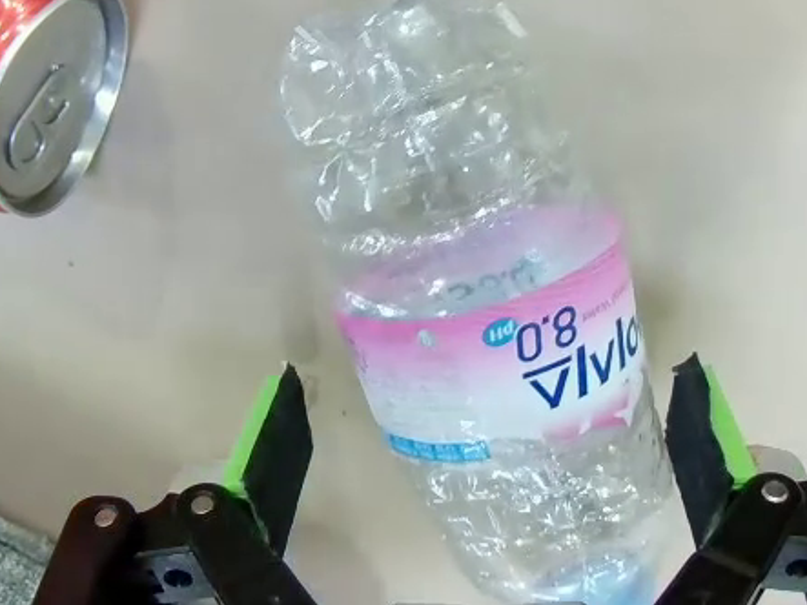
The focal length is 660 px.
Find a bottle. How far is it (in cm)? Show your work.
Location: (489, 319)
Opposite edges: (350, 347), (630, 272)
Apparent size = √((630 − 350)² + (347 − 272)²) = 290 px
Actual size ≈ 5.4 cm
Distance = focal length × actual size / apparent size = 660 × 5.4 / 290 = 12.3 cm
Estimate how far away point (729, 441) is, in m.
0.108
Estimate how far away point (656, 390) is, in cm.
16.6
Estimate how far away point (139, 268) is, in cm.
15.5
